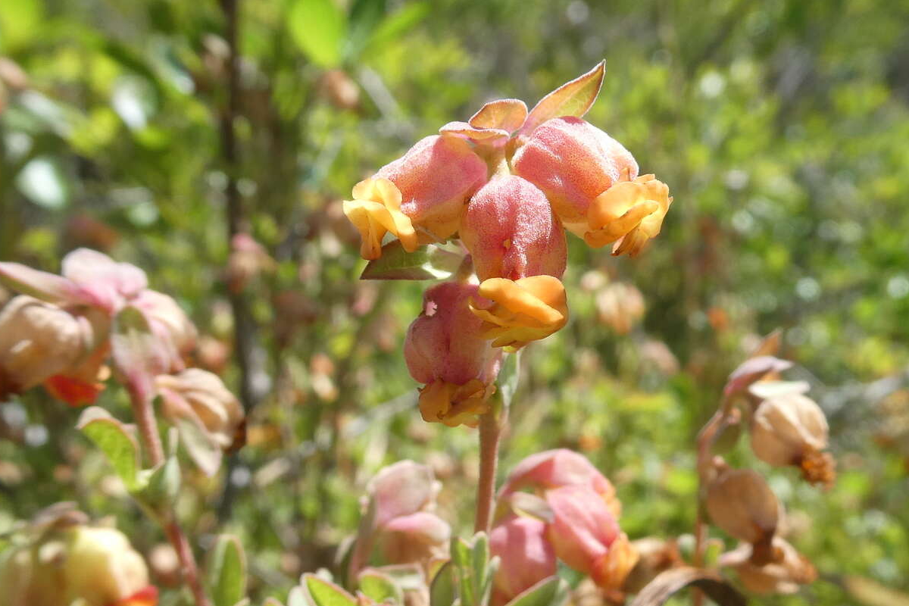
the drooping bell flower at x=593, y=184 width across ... 0.008 m
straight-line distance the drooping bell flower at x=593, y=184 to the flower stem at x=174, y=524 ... 0.049 m
